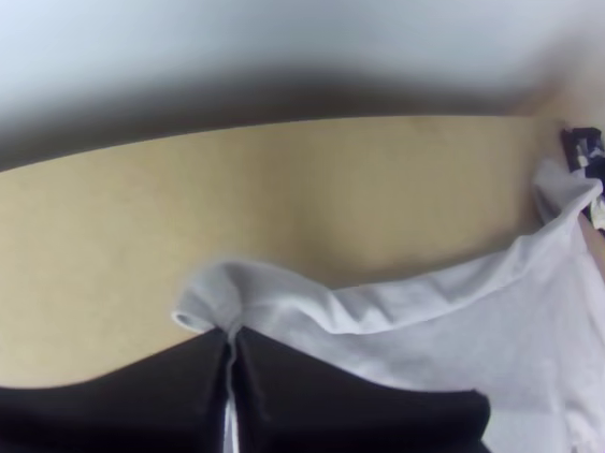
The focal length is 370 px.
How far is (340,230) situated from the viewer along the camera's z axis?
242 millimetres

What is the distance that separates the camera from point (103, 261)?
17.0 cm

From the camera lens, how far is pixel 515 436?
25.1 cm

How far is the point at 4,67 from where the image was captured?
0.637ft

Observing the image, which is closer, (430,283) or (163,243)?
(163,243)

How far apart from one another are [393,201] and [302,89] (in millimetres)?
198

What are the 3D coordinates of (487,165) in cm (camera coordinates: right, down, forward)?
(20.5, -6.6, 36.7)

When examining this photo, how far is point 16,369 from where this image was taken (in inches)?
5.07

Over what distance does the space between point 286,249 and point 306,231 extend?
0.064ft

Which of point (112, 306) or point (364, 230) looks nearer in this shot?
point (112, 306)

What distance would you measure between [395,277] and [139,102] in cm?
26.9

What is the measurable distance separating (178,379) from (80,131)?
0.328 meters

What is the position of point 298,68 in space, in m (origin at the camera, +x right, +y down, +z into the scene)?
(0.001, -0.166, 0.365)

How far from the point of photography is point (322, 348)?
0.674ft

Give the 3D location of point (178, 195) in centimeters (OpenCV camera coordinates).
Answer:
(-7.0, -1.8, 20.3)

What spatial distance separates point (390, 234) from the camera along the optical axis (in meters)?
0.260

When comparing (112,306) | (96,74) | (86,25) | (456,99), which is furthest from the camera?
(456,99)

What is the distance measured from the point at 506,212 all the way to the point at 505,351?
0.147 metres

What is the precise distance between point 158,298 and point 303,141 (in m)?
0.149

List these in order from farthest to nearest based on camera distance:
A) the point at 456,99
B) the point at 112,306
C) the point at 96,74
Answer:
the point at 456,99 > the point at 96,74 > the point at 112,306

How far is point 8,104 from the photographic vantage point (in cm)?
22.5

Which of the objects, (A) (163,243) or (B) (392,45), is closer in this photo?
(A) (163,243)

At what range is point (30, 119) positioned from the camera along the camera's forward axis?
9.98 inches
